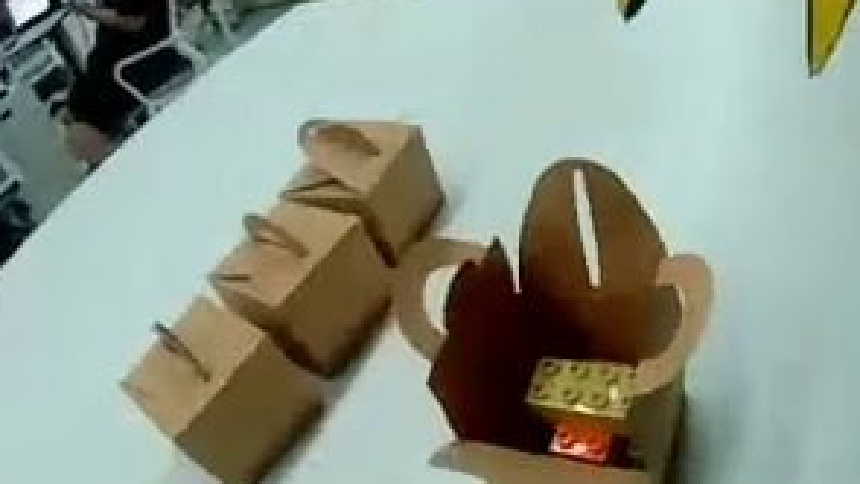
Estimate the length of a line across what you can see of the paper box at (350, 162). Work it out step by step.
True size ≈ 13.6 cm
Opposite edges: (302, 134), (435, 213)
Apparent size = √((435 − 302)² + (213 − 134)²) = 155 px
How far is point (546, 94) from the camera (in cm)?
67.0
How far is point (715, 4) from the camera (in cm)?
73.8
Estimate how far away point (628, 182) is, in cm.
52.4
